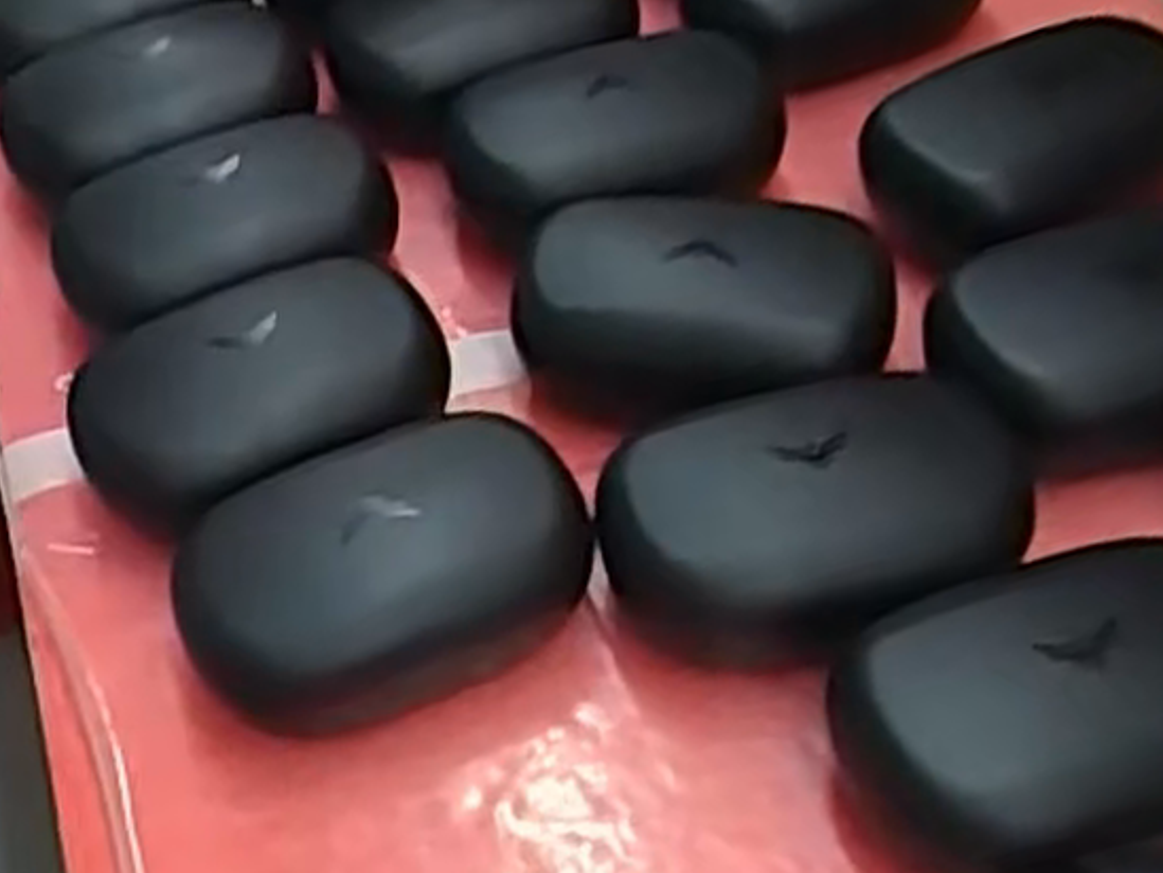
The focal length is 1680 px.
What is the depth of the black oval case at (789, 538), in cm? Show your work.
Edge pixels: (610, 585), (1028, 461)
True size ~ 9.1 cm
Apparent size = sqrt((1028 - 610)**2 + (585 - 461)**2) = 436 px
Distance from the camera = focal length * true size / apparent size = 1680 * 9.1 / 436 = 35.1 cm
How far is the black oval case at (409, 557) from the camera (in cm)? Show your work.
Edge pixels: (185, 649), (583, 499)
True size ~ 9.0 cm
Apparent size = sqrt((583 - 185)**2 + (649 - 499)**2) = 425 px
Distance from the camera = focal length * true size / apparent size = 1680 * 9.0 / 425 = 35.6 cm
